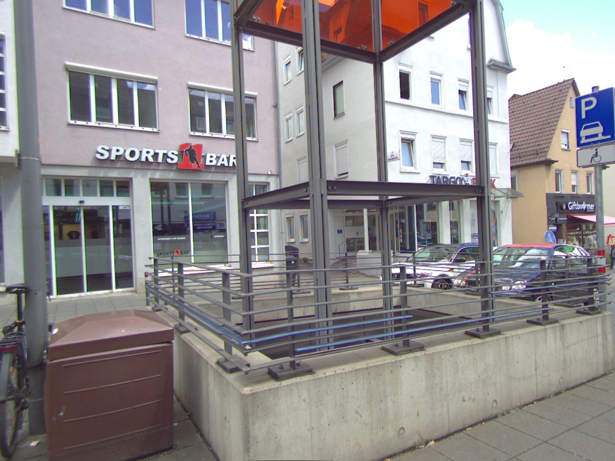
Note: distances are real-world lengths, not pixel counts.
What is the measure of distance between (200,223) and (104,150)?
19.6 meters

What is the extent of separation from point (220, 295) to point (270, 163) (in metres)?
5.05

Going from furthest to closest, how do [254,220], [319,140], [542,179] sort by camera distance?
1. [542,179]
2. [254,220]
3. [319,140]

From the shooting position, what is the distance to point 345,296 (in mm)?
6149

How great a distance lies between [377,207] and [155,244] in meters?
8.04

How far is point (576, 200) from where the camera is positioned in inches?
999

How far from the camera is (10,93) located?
2729mm

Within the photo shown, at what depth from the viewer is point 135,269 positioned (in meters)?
10.9

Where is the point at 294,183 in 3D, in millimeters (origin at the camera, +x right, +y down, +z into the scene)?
(-129, -415, 3518)

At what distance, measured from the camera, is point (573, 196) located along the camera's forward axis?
83.3 ft

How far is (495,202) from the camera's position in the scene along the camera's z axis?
68.1 ft

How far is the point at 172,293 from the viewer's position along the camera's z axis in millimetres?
10935

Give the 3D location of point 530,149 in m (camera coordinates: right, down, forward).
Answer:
(13.72, -4.81, 23.97)

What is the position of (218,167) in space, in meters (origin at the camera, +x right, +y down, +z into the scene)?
(-2.92, -1.98, 12.30)

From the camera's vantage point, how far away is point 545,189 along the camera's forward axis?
23.6 m

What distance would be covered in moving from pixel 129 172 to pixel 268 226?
4.81 meters

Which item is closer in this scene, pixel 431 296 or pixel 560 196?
pixel 431 296

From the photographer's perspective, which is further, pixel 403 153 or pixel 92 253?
pixel 403 153

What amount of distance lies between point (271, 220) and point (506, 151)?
48.8ft

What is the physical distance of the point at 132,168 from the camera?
1093 centimetres

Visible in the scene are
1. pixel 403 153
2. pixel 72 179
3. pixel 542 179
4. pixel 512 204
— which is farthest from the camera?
pixel 512 204

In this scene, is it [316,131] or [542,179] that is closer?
[316,131]

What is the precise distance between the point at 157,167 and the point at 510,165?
22345 millimetres
